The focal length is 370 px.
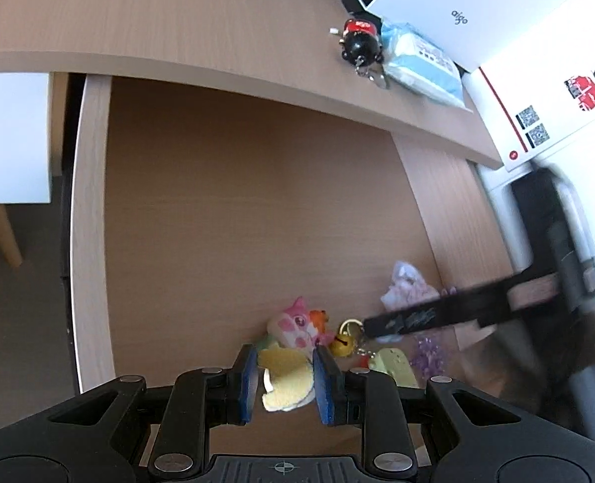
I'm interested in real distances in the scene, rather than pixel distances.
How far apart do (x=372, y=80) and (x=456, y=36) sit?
163 millimetres

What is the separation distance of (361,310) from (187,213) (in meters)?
0.17

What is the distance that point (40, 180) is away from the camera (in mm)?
258

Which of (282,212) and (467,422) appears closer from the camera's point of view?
(467,422)

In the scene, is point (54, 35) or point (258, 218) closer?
point (54, 35)

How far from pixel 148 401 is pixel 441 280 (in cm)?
38.0

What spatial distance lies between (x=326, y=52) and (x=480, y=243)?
248 millimetres

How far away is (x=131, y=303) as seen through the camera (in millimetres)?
215

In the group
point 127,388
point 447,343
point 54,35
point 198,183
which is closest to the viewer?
point 127,388

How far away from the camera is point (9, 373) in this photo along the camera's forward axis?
65.9 centimetres

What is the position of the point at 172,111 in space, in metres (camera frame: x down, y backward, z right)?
(-0.108, -0.284, -0.101)

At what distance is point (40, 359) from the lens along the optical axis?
72.5cm

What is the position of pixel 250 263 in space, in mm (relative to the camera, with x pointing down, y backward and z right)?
(16, -277, -34)

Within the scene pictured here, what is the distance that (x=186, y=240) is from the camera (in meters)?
0.25

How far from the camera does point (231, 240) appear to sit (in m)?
0.27

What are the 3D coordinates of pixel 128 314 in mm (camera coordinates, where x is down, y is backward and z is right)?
(44, -212, -104)

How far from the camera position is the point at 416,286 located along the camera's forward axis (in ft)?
1.22

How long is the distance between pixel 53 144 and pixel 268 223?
18.2 centimetres

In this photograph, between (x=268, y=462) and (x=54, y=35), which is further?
(x=54, y=35)

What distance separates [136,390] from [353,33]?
29.2 cm

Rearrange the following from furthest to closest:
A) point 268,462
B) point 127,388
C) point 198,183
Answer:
point 198,183 → point 127,388 → point 268,462

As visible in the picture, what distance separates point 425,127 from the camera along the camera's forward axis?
301mm

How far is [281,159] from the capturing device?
335mm
